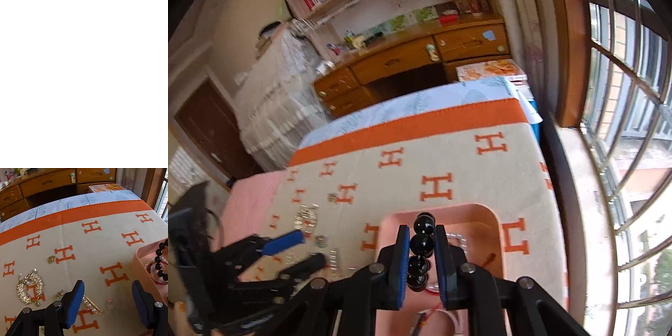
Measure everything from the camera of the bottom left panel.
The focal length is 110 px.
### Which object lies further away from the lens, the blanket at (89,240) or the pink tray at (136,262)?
The blanket

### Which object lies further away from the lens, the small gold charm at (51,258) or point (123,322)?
The small gold charm at (51,258)

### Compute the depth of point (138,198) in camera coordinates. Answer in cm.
38.6 cm

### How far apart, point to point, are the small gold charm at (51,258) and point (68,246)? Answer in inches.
2.1 in

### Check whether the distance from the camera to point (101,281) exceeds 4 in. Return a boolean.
True

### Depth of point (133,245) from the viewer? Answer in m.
0.249 m

